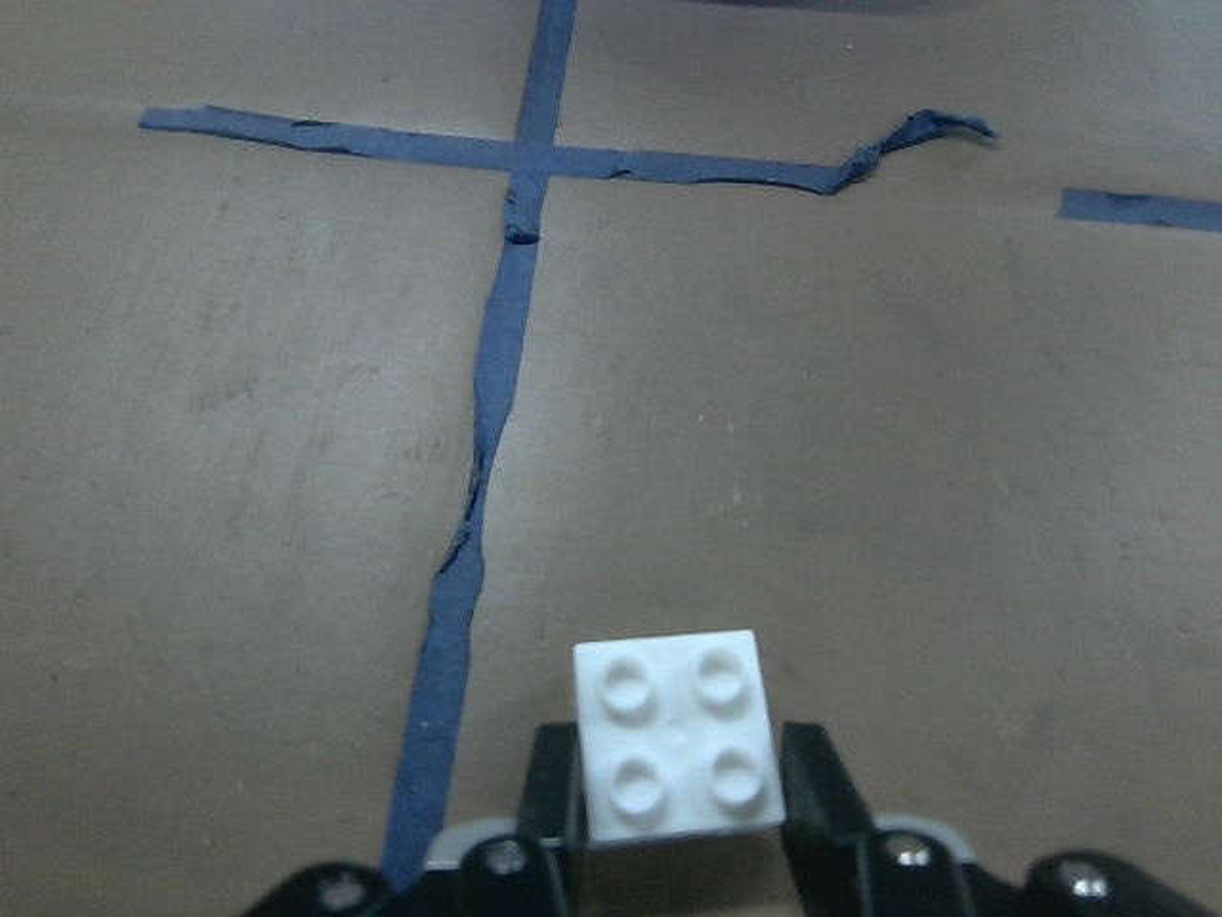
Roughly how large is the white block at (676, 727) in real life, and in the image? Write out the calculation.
Actual size ≈ 3.1 cm
Edges: (668, 637), (687, 833)
Apparent size = √((687 - 668)² + (833 - 637)²) = 197 px
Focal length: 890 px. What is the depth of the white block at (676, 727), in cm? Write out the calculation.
Distance = focal length × actual size / apparent size = 890 × 3.1 / 197 = 14.0 cm
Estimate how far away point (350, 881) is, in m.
0.105
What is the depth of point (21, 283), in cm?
20.8
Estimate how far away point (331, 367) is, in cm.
20.0
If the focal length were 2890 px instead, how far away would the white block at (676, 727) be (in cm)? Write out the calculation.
Distance = focal length × actual size / apparent size = 2890 × 3.1 / 197 = 45.5 cm
